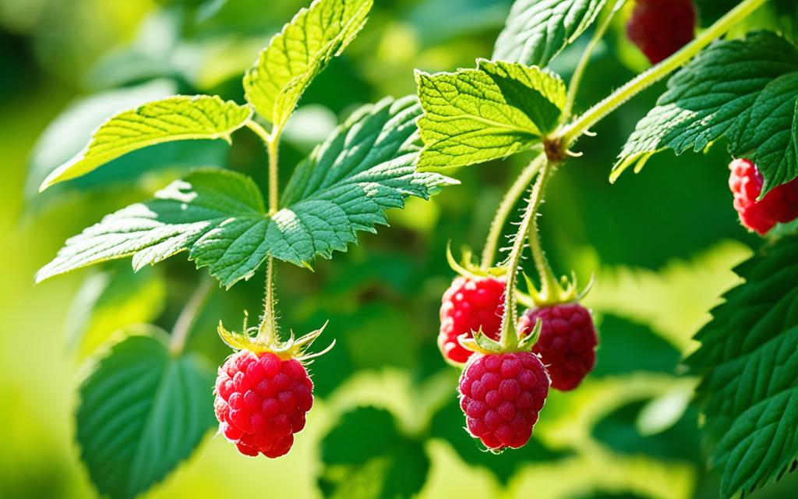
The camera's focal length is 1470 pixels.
> distance from camera to the raspberry plant stem seen at (517, 257)? In centimetres, please. Roughly is fine. Digits only.
27
> From where this photo was taken, how far away is the red raspberry seen at (262, 401)? In centimetres, please. Roughly is fine. Digits only.
28
> How much is the width of the red raspberry seen at (262, 401)? In centimetres, please. Roughly is fine. Digits only.
2
